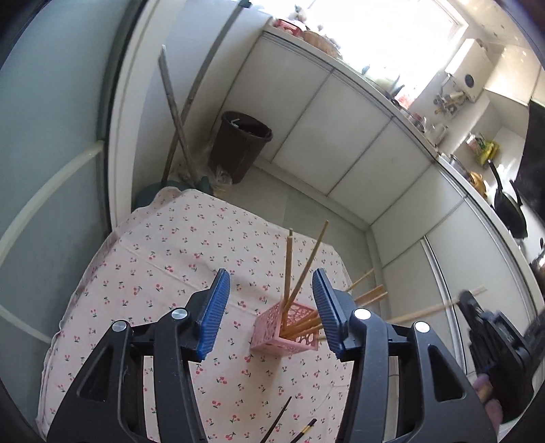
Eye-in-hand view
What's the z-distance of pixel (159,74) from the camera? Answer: Roughly 35.1 centimetres
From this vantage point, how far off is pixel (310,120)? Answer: Roughly 98.5 centimetres
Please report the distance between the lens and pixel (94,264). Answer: Roughly 26.4 centimetres
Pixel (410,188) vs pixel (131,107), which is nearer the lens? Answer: Pixel (131,107)
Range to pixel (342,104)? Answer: Roughly 89.7 centimetres
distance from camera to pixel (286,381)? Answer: Roughly 30.3 centimetres
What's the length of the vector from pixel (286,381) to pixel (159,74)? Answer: Roughly 70.3 centimetres
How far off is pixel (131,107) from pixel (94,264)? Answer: Roughly 26.6 centimetres
